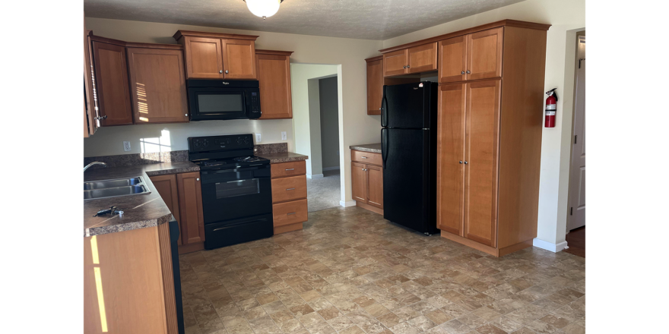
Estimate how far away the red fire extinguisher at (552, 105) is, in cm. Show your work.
Edges: (552, 88), (550, 127)
Actual span ~ 33.7 cm
Span in the image = sqrt((552 - 550)**2 + (127 - 88)**2) = 39 px
Focal length ~ 390 px
Depth = focal length * actual span / span in the image = 390 * 33.7 / 39 = 337.0 cm
